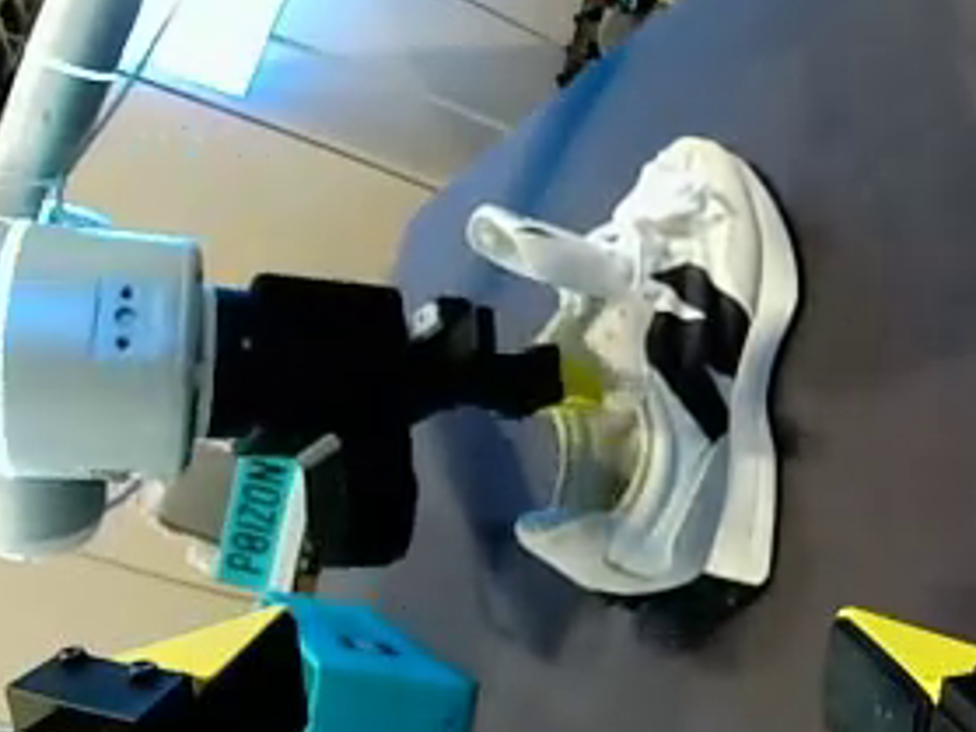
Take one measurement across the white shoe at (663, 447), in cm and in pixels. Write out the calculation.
Actual size ≈ 20.6 cm
Edge pixels: (626, 202), (684, 583)
Size in pixels = √((684 - 626)² + (583 - 202)²) = 385 px
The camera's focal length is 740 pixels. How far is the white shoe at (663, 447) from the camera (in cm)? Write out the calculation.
Depth = focal length · actual size / size in pixels = 740 · 20.6 / 385 = 39.6 cm
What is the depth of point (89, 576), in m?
2.093
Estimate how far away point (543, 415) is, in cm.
63.6
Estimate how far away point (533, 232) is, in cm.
35.6
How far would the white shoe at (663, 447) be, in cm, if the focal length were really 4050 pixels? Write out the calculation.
Depth = focal length · actual size / size in pixels = 4050 · 20.6 / 385 = 216.7 cm
